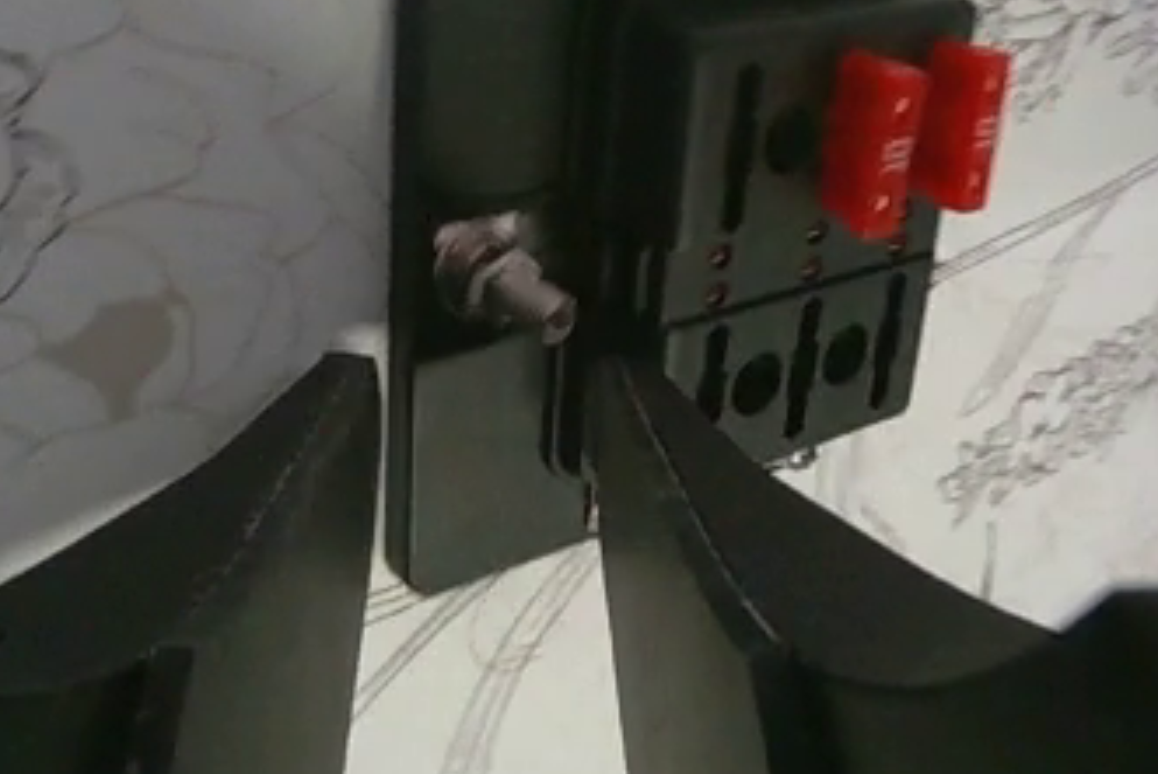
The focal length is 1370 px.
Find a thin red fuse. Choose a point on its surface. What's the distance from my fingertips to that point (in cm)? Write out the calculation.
Where the fingertips would meet: pixel (430, 380), depth ≈ 15.0 cm
Thin red fuse: pixel (879, 103), depth ≈ 14.6 cm
Forward = object depth − fingertip depth = 14.6 − 15.0 = -0.4 cm
Right of the fingertips ≈ 4.8 cm
Down from the fingertips ≈ -3.0 cm
Distance = √(forward² + right² + down²) = √((-0.4)² + 4.8² + (-3.0)²) = 5.7 cm
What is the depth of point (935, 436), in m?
0.225
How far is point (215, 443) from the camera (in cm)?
14.7
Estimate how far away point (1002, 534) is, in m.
0.249
